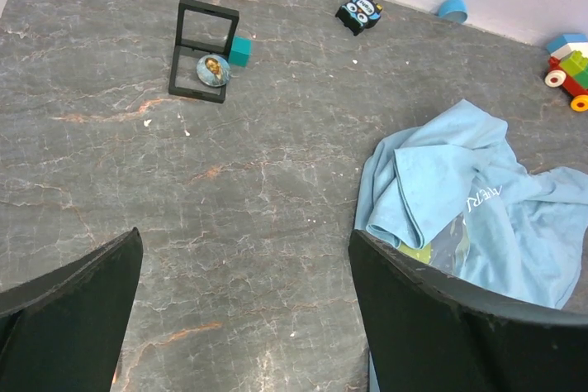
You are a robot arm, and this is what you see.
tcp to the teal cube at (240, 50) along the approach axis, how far 35.3 cm
